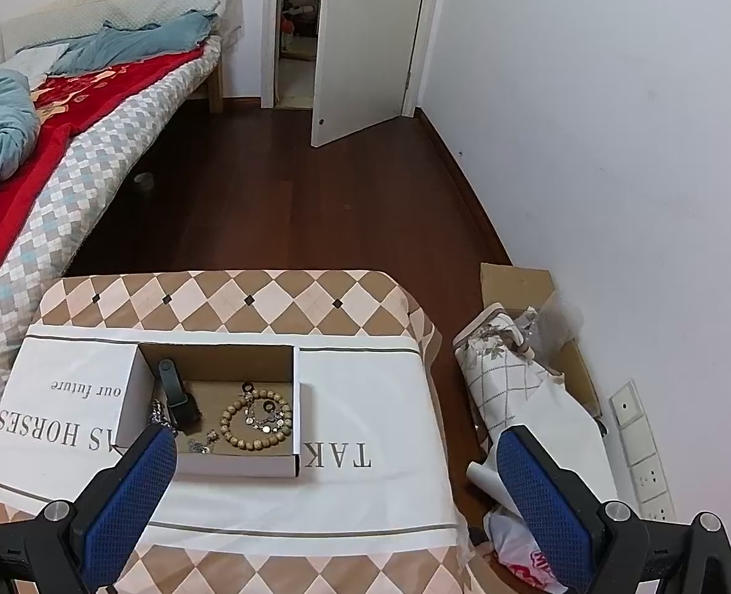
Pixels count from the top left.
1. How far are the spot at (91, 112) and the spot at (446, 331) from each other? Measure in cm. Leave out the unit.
130.7
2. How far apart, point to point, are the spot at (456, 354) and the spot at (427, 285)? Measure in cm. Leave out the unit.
39.6
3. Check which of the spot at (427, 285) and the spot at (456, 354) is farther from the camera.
spot at (427, 285)
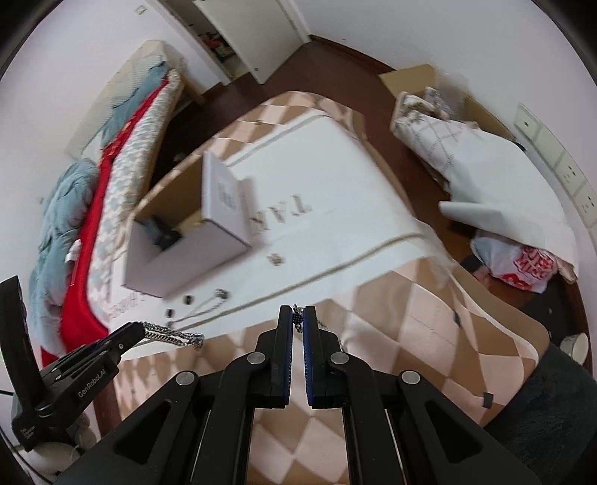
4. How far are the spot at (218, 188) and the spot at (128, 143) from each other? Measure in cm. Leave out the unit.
98.3
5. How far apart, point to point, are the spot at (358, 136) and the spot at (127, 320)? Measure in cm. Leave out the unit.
55.9
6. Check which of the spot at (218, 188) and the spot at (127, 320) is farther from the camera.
spot at (127, 320)
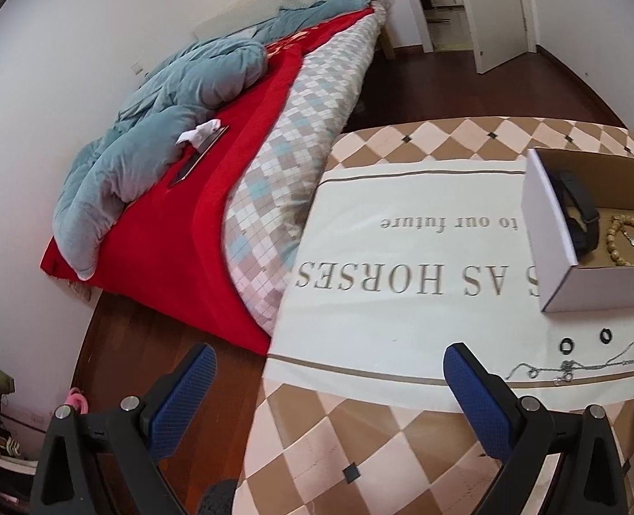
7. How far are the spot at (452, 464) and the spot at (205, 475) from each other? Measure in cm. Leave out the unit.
84.8
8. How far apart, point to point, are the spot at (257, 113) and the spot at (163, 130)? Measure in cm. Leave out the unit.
22.6
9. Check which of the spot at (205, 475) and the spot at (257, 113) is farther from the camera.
spot at (205, 475)
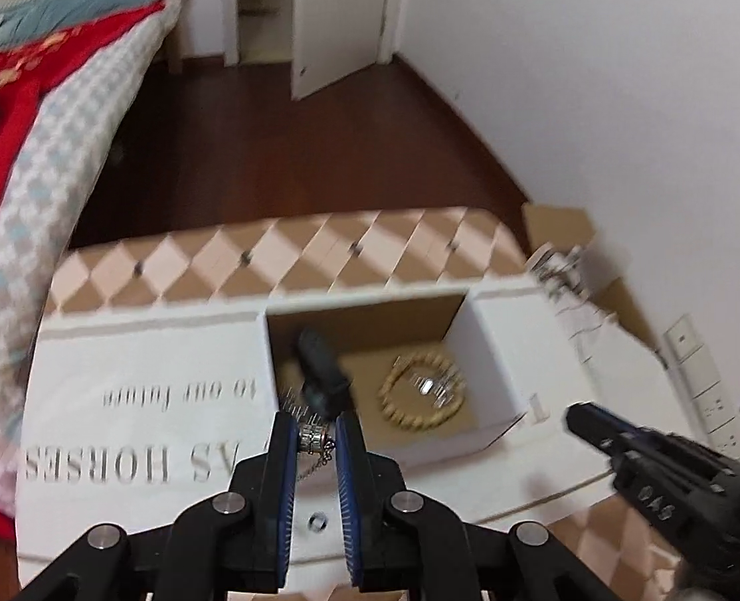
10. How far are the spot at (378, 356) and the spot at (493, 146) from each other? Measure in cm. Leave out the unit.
132.6
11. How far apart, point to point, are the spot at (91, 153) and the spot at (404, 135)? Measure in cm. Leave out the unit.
124.5
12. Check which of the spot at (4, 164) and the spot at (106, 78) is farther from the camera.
spot at (106, 78)
